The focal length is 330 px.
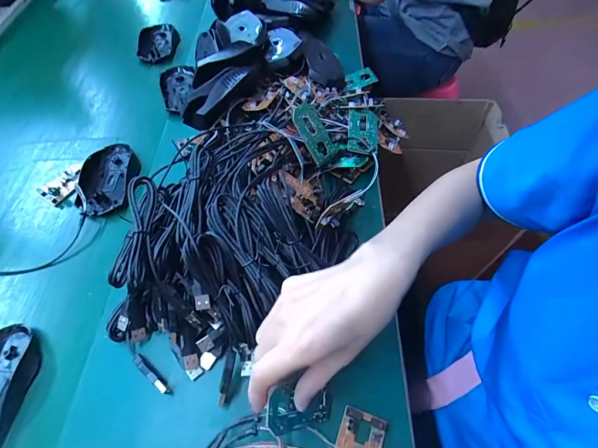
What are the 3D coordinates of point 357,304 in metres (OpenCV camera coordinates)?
(0.039, 0.053, 0.221)

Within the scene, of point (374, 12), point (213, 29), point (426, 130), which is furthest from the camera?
point (426, 130)

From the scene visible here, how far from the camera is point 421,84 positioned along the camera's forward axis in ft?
2.949

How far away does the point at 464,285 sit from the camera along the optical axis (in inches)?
19.20

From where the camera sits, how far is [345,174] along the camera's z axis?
420 millimetres

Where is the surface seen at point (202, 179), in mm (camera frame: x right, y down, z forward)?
(-92, -42, 316)

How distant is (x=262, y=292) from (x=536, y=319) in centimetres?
21.9

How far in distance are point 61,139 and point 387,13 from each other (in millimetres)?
778

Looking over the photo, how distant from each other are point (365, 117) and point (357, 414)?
321 millimetres

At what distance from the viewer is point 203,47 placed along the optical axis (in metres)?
0.508

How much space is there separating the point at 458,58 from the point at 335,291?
34.12 inches

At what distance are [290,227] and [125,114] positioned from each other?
37.0 cm

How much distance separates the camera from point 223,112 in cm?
44.6

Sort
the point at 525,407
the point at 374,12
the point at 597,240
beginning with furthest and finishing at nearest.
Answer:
the point at 374,12, the point at 525,407, the point at 597,240

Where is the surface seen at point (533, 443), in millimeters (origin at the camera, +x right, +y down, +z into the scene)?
(169, 158, 240)

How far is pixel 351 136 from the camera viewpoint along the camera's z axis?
0.392m

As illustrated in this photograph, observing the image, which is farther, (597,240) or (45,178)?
(45,178)

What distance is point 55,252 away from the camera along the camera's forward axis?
391mm

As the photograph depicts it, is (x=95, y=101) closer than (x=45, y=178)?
No

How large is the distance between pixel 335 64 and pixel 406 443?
1.645ft

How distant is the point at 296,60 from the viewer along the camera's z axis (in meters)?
0.472

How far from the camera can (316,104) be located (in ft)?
1.411

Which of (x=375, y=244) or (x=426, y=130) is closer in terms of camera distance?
(x=375, y=244)
